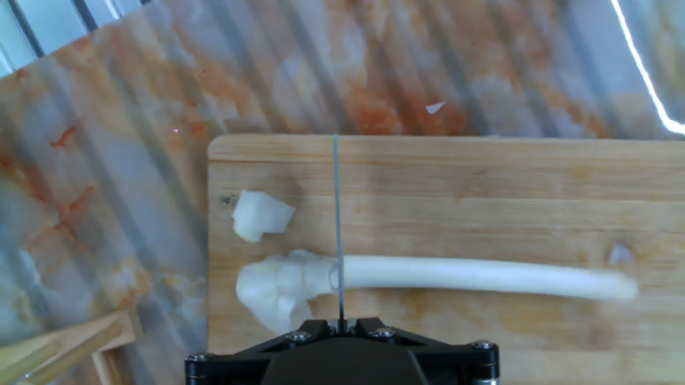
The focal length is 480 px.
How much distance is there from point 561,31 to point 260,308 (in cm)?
26.5

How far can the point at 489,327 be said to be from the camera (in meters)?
0.319

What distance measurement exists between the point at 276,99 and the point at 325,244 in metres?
0.102

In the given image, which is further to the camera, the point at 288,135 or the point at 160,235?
the point at 160,235

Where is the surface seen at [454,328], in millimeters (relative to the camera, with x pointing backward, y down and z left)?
(-318, 85, -71)

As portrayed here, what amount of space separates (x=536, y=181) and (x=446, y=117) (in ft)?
0.234

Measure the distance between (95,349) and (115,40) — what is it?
197 millimetres

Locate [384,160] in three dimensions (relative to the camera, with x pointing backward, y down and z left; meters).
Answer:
(-0.310, -0.025, -0.024)

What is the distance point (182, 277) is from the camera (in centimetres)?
33.2

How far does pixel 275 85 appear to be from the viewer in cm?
32.2

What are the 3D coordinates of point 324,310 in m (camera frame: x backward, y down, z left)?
(-0.317, 0.073, 0.014)

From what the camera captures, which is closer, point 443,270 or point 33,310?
point 443,270

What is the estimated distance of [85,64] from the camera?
12.58 inches

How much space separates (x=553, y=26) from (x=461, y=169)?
0.376ft

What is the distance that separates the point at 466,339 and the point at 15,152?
0.325m

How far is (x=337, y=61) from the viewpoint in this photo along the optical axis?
0.321 m

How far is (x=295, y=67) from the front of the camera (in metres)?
0.321

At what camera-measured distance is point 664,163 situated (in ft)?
1.016

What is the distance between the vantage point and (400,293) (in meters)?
0.317

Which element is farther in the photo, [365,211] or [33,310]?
[33,310]

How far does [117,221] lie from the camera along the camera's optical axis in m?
0.328
